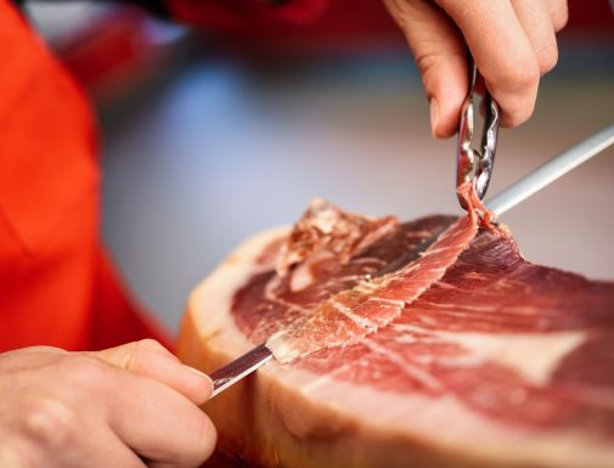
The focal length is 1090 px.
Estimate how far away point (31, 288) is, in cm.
75.2
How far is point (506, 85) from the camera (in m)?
0.595
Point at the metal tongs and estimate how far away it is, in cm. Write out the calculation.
Position in the image: (483, 154)
Edges: (466, 208), (469, 52)
Size in the image = sqrt((469 - 466)**2 + (208 - 52)**2) = 156 px
True size ~ 8.5 cm
Distance = focal length * true size / size in the image = 1090 * 8.5 / 156 = 59.4 cm
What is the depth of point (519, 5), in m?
0.601
